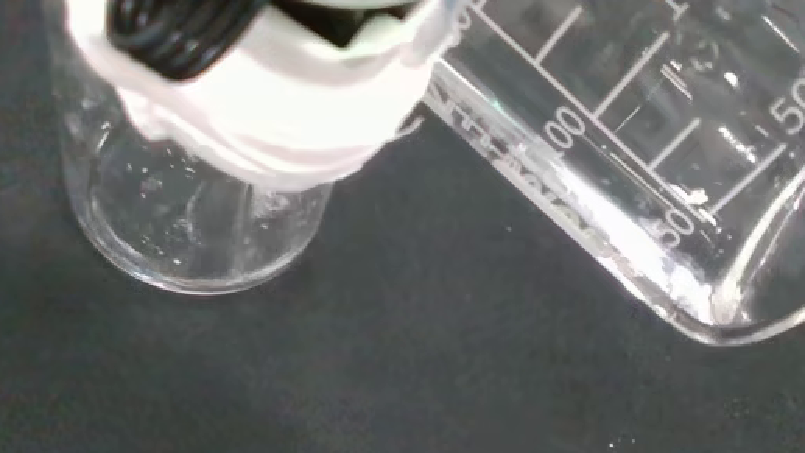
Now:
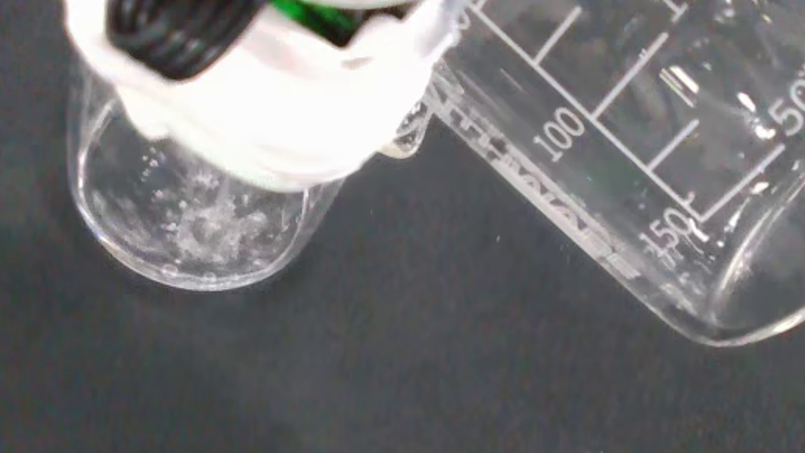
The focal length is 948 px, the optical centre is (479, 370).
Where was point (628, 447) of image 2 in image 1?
[660, 432]
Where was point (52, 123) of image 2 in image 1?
[50, 139]
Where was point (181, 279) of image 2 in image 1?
[182, 282]
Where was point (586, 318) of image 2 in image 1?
[606, 303]
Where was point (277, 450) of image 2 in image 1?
[291, 450]
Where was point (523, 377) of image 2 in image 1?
[544, 365]
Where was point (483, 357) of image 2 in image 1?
[500, 347]
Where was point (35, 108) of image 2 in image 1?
[32, 125]
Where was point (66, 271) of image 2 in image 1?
[68, 282]
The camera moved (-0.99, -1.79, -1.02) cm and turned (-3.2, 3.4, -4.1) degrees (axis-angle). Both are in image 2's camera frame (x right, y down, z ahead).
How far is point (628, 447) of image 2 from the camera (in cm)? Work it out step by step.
Match in image 1: (660, 432)
Lens distortion: small
Without the rotation = (660, 432) rotated by (3.2, -3.4, 4.1) degrees = (599, 389)
Disparity in y = 389 - 447 = -58 px
Pixels from centre = 389 - 370 = 19 px
Depth = (focal length * move down - pixels from centre * move ahead) / disparity = (948 * (-1.79) - 19 * (-1.02)) / (-58) = (-1696.92 - (-19.38)) / (-58) = -1677.54 / (-58) = 28.9 cm
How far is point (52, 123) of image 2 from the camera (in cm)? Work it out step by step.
Match in image 1: (50, 139)
Lens distortion: small
Without the rotation = (50, 139) rotated by (3.2, -3.4, 4.1) degrees = (-7, 41)
Disparity in y = 41 - 123 = -82 px
Pixels from centre = 41 - 370 = -329 px
Depth = (focal length * move down - pixels from centre * move ahead) / disparity = (948 * (-1.79) - (-329) * (-1.02)) / (-82) = (-1696.92 - 335.58) / (-82) = -2032.5 / (-82) = 24.8 cm
